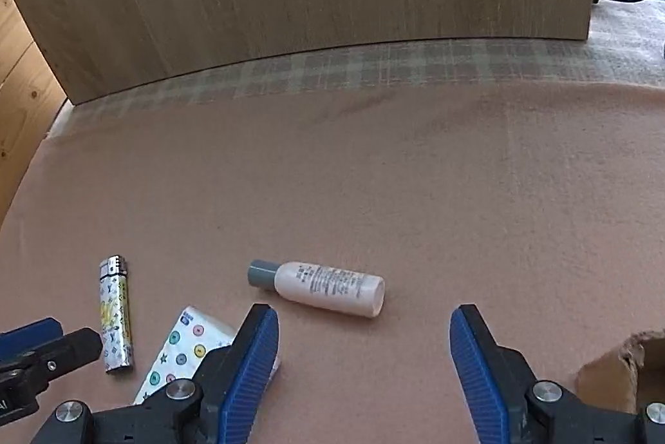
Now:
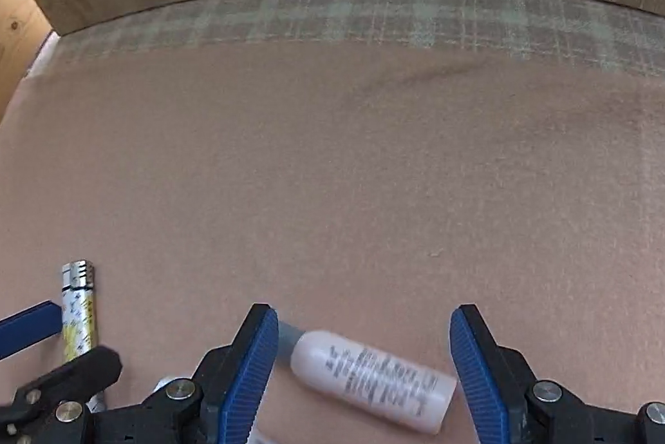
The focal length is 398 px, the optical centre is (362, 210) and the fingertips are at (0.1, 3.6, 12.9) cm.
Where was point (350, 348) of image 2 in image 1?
[311, 266]
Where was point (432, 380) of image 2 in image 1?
[363, 278]
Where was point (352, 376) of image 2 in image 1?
[313, 281]
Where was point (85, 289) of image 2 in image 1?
[120, 275]
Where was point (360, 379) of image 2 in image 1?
[318, 282]
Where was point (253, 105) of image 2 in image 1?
[241, 140]
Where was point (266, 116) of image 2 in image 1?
[250, 147]
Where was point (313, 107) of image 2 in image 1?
[281, 137]
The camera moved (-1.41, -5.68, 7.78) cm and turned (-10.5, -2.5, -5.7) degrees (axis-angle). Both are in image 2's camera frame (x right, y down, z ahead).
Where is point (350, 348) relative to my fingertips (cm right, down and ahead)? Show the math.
Same point in image 1: (311, 266)
Lens distortion: small
Corrected for the turn = (311, 266) rotated by (10.5, 2.5, 5.7) degrees = (327, 188)
Disparity in y = 188 − 348 = -160 px
Pixels from centre = 188 − 210 = -22 px
Depth = (focal length × move down − pixels from centre × move ahead) ÷ disparity = (398 × (-5.68) − (-22) × 7.78) ÷ (-160) = (-2260.64 − (-171.16)) ÷ (-160) = -2089.48 ÷ (-160) = 13.1 cm
Right of the camera ≈ -0.4 cm
Down from the camera ≈ 4.8 cm
From the fingertips = (right, down, depth) − fingertips = (-0.4, 4.8, 13.1) − (0.1, 3.6, 12.9) = (-0.5, 1.2, 0.2) cm
Would closing now pinch that exact spot? maybe
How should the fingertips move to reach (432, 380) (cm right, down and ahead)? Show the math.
Same point in image 1: (363, 278)
Lens distortion: large, but it mostly cancels out here
Corrected for the turn = (363, 278) rotated by (10.5, 2.5, 5.7) degrees = (377, 205)
Disparity in y = 205 − 380 = -175 px
Pixels from centre = 205 − 210 = -5 px
Depth = (focal length × move down − pixels from centre × move ahead) ÷ disparity = (398 × (-5.68) − (-5) × 7.78) ÷ (-175) = (-2260.64 − (-38.9)) ÷ (-175) = -2221.74 ÷ (-175) = 12.7 cm
Right of the camera ≈ 2.4 cm
Down from the camera ≈ 5.9 cm
From the fingertips = (right, down, depth) − fingertips = (2.4, 5.9, 12.7) − (0.1, 3.6, 12.9) = (2.3, 2.3, -0.2) cm
Would closing now pinch that exact spot? no
